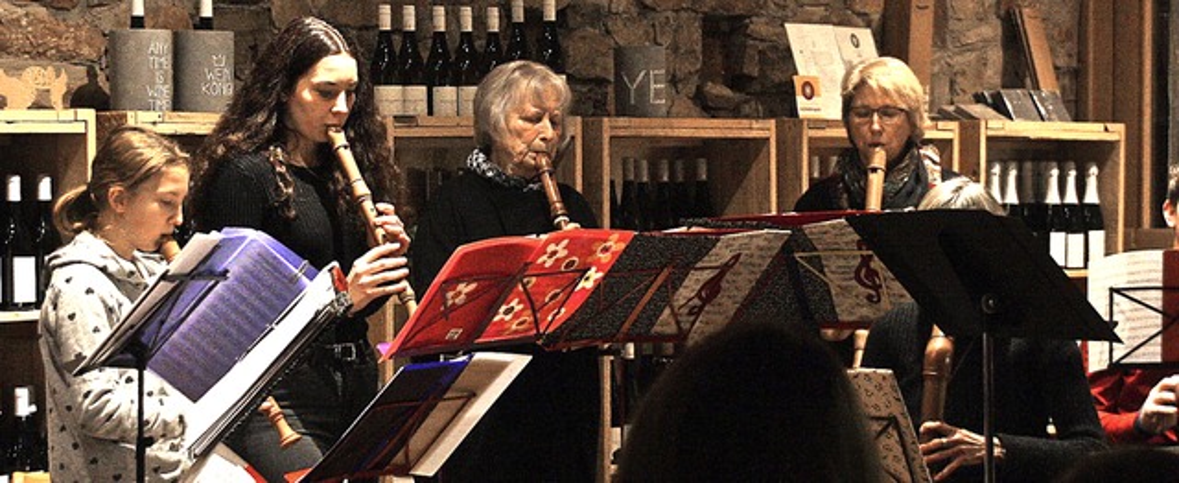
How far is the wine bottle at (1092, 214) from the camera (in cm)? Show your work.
Edge pixels: (1089, 162), (1097, 259)
Physical size ≈ 31.6 cm
Size in pixels = √((1097 - 1089)² + (259 - 162)²) = 97 px
Focal length ≈ 3560 px
Depth = focal length · physical size / size in pixels = 3560 · 31.6 / 97 = 1159.8 cm
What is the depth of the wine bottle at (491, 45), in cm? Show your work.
Edge pixels: (492, 6), (486, 75)
Physical size ≈ 19.1 cm
Size in pixels = √((492 - 486)² + (75 - 6)²) = 69 px
Depth = focal length · physical size / size in pixels = 3560 · 19.1 / 69 = 985.4 cm
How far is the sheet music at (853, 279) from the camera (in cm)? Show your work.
Edge pixels: (807, 224), (865, 328)
Physical size ≈ 21.3 cm
Size in pixels = √((865 - 807)² + (328 - 224)²) = 119 px
Depth = focal length · physical size / size in pixels = 3560 · 21.3 / 119 = 637.2 cm
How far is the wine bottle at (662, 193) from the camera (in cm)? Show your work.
Edge pixels: (660, 158), (664, 228)
Physical size ≈ 20.4 cm
Size in pixels = √((664 - 660)² + (228 - 158)²) = 70 px
Depth = focal length · physical size / size in pixels = 3560 · 20.4 / 70 = 1037.5 cm
